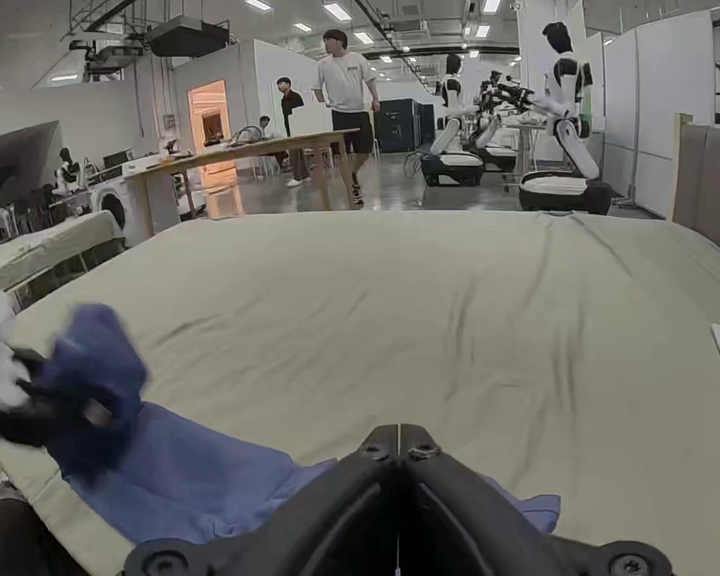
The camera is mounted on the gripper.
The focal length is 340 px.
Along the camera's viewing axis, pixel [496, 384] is 0.36m out.
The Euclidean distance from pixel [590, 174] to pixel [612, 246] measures 1.89m.
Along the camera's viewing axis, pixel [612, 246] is 0.66m out.
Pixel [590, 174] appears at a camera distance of 2.02m.
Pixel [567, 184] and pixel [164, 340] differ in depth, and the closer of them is pixel [164, 340].
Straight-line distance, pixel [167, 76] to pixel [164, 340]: 8.55m.
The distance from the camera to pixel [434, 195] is 3.42m.
